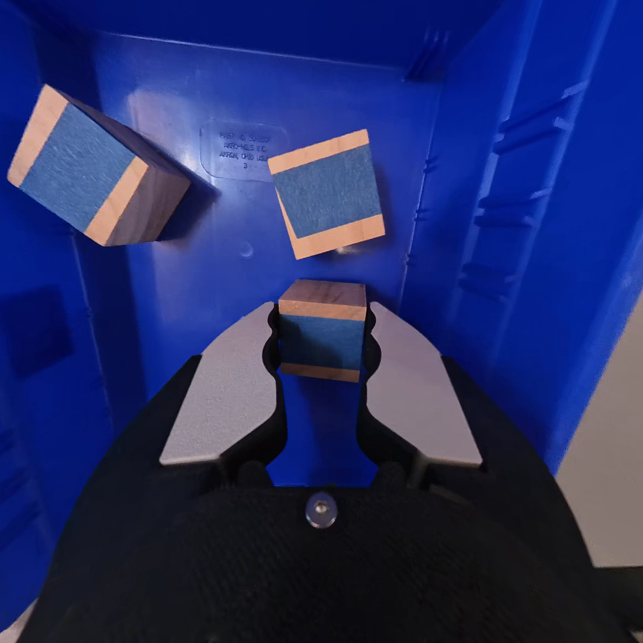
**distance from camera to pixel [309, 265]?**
Pixel [309, 265] sits 153 mm from the camera.

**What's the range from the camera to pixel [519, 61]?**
From the lens, pixel [519, 61] is about 84 mm away.

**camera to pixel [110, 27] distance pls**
In this image, the depth of pixel [110, 27] is roughly 115 mm.

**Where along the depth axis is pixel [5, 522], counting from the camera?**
Pixel [5, 522] sits 126 mm from the camera.

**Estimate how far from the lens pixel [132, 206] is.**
Looking through the camera, pixel [132, 206] is about 108 mm away.

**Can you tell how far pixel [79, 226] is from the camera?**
Along the camera's viewing axis, pixel [79, 226] is 107 mm out.

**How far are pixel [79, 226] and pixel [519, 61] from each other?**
A straight line from pixel [79, 226] to pixel [519, 61] would be 165 mm long.

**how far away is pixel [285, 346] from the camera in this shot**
From the lens, pixel [285, 346] is about 127 mm away.

